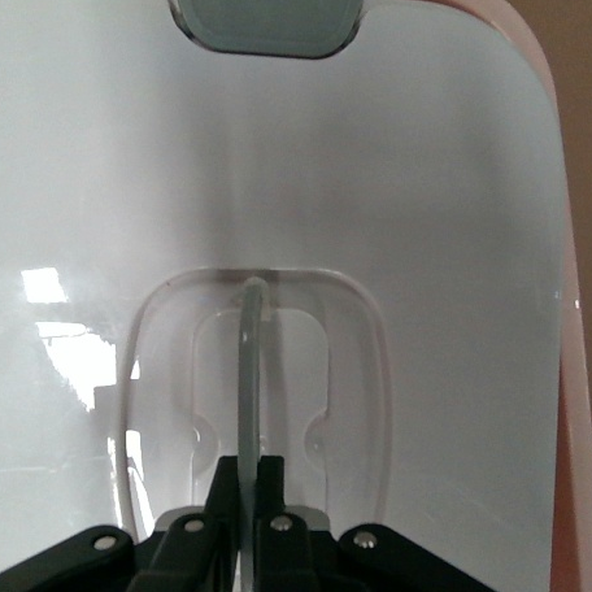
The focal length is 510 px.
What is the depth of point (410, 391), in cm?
22.3
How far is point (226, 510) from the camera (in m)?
0.129
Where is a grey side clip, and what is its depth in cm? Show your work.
Position in the image: (255, 17)
Edges: (182, 18), (357, 18)
Size in pixels = 357 - 182 = 175 px
True size ≈ 7.1 cm
Distance = focal length * true size / size in pixels = 510 * 7.1 / 175 = 20.7 cm
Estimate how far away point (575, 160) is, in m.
0.361
